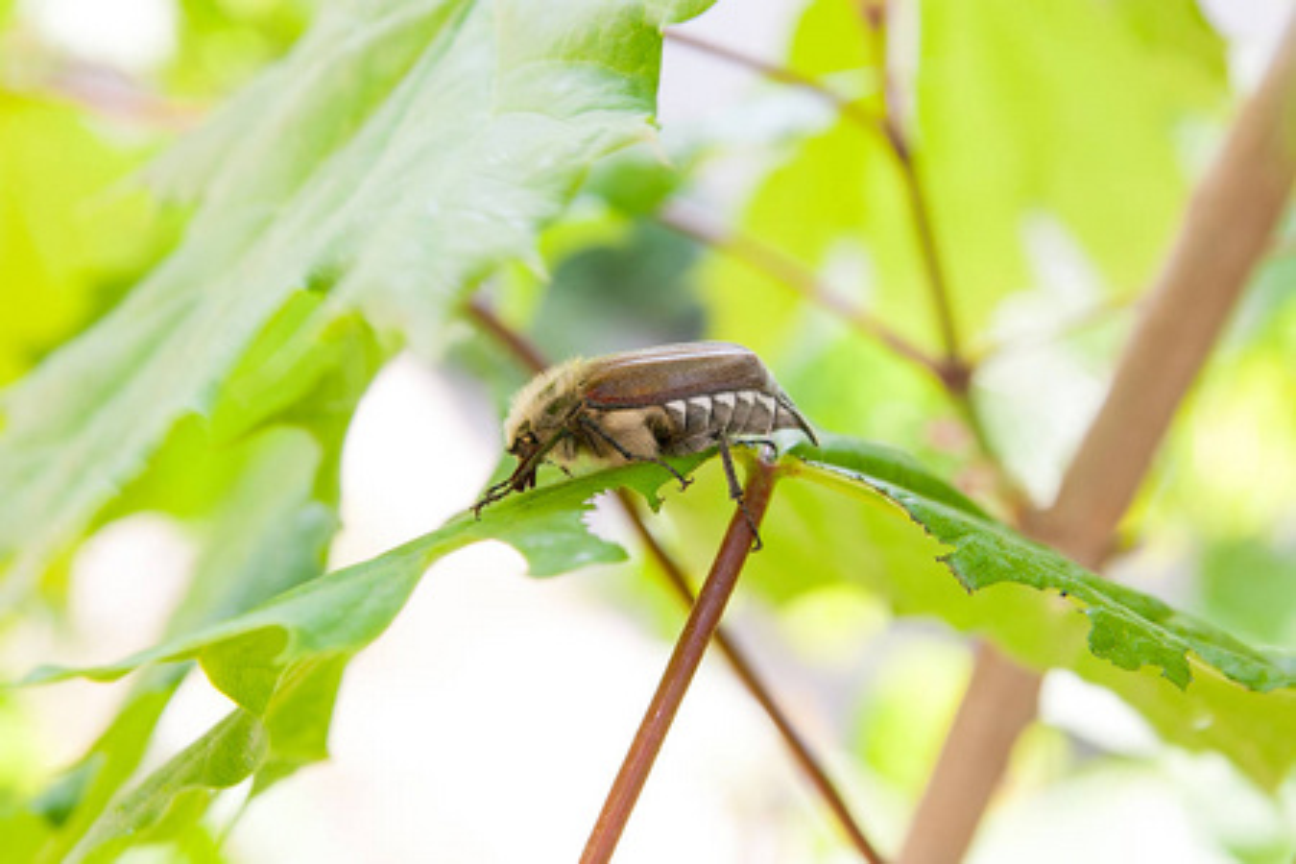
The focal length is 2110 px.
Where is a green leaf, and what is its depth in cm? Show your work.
Location: (378, 591)
Edges: (27, 678), (695, 459)
Size in pixels = √((695 - 27)² + (678 - 459)²) = 703 px
Actual size ≈ 5.5 cm
Depth = focal length · actual size / size in pixels = 2110 · 5.5 / 703 = 16.5 cm
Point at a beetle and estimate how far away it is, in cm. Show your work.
Location: (646, 413)
Edges: (505, 430), (784, 396)
Size in pixels = √((784 - 505)² + (430 - 396)²) = 281 px
Actual size ≈ 2.7 cm
Depth = focal length · actual size / size in pixels = 2110 · 2.7 / 281 = 20.3 cm
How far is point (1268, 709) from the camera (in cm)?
19.2
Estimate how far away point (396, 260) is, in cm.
16.6
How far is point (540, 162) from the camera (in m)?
0.16
